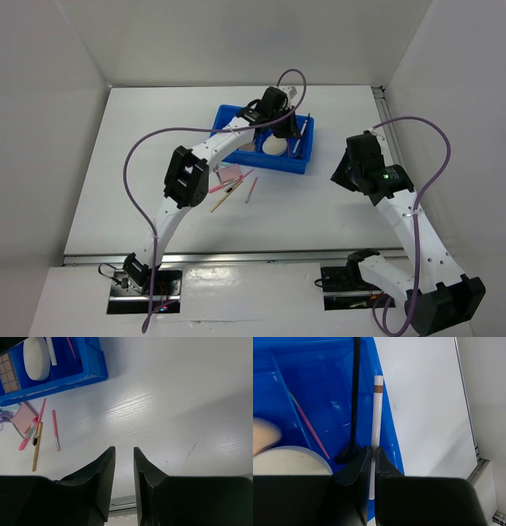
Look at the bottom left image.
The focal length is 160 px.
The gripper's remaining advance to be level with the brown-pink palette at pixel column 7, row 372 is 0.225 metres.
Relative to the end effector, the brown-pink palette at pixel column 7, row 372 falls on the left.
